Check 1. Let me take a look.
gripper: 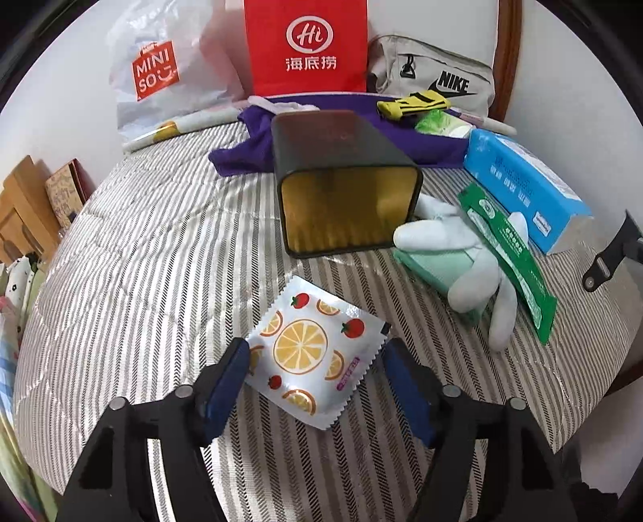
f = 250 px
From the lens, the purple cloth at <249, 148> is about 0.202 m away.
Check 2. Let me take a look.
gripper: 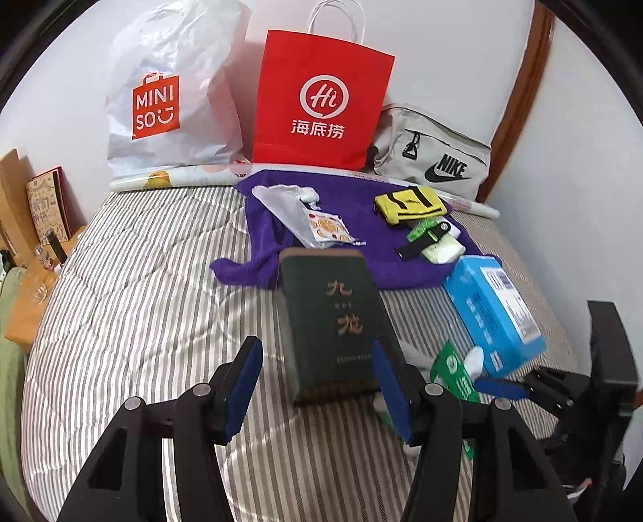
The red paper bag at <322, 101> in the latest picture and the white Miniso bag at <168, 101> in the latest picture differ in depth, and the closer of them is the white Miniso bag.
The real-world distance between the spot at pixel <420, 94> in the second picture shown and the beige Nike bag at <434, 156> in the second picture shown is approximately 0.197 m.
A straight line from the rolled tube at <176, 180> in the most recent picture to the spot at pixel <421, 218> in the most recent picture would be 0.386 m long.
